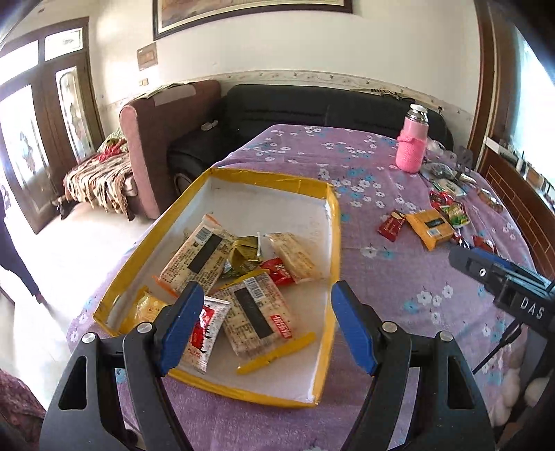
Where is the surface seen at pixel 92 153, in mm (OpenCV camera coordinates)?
(-2388, -1011, 2058)

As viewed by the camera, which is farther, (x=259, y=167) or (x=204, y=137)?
(x=204, y=137)

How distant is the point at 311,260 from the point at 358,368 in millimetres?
141

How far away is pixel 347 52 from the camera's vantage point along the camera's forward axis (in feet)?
3.79

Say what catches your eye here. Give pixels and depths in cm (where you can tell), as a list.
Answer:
- yellow-edged box (334, 222)
- brown armchair (167, 128): 117.6 cm
- pale cracker pack (293, 255): 25.4 cm
- red-and-white sachet (205, 331): 17.1 cm
- black sofa (312, 108): 135.8 cm

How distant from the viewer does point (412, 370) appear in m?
0.15

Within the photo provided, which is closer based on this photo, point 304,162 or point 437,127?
point 304,162

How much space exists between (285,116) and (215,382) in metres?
1.60

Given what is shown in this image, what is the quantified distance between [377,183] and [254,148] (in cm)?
32.1

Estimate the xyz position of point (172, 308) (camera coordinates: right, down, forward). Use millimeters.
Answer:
(-42, 36, 84)

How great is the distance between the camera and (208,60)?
145.7 centimetres

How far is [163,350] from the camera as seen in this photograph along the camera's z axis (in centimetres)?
6.1

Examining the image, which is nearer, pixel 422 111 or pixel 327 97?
pixel 422 111

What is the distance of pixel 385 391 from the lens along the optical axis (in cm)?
4.1

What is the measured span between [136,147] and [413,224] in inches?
54.46

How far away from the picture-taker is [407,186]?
0.41m

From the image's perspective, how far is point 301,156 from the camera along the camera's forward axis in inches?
20.27

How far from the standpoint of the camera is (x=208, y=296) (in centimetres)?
21.5
